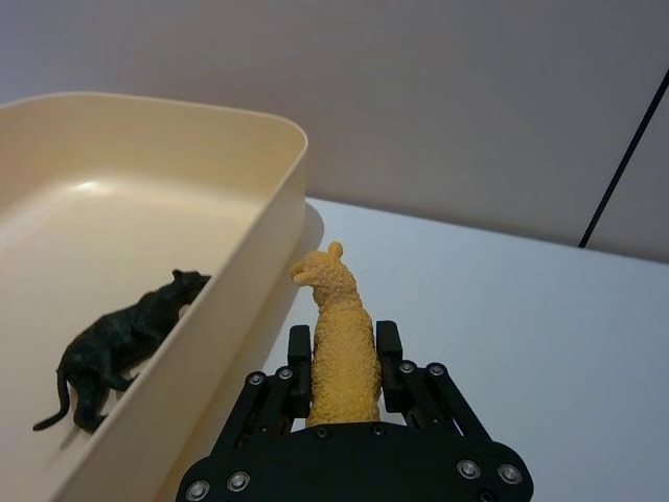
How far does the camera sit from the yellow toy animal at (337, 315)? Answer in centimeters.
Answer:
Estimated at 16.5 cm.
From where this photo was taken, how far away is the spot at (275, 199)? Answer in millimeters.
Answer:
228 mm.
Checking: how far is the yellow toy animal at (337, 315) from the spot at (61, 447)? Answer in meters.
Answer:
Roughly 0.163 m.
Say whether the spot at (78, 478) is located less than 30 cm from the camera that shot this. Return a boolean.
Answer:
true
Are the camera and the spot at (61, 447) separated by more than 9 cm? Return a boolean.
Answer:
true
